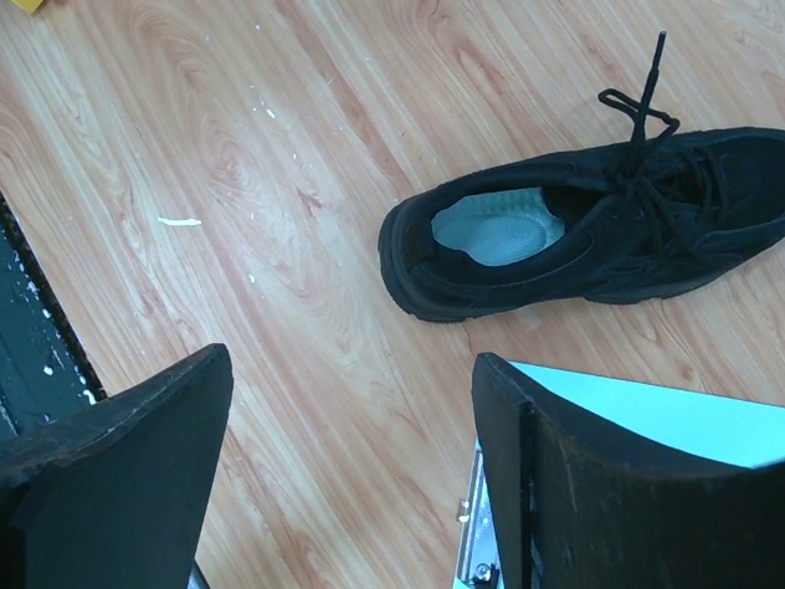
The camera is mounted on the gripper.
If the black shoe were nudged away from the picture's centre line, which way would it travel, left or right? right
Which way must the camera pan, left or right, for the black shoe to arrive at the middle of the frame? right
